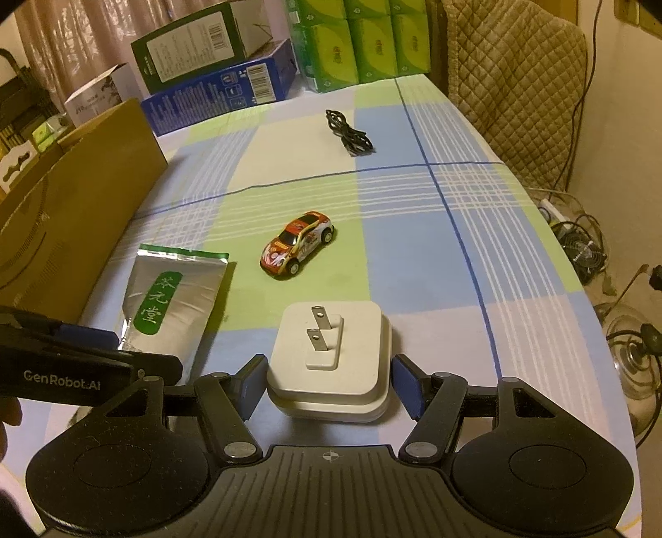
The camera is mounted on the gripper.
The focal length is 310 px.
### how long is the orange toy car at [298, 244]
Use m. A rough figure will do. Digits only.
0.06

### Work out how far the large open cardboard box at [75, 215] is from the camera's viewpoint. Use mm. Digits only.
238

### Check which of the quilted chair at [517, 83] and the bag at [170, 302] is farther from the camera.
quilted chair

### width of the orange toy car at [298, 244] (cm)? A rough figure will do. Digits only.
3

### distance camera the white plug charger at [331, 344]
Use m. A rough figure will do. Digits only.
0.13

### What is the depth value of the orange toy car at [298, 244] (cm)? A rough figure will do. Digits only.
23

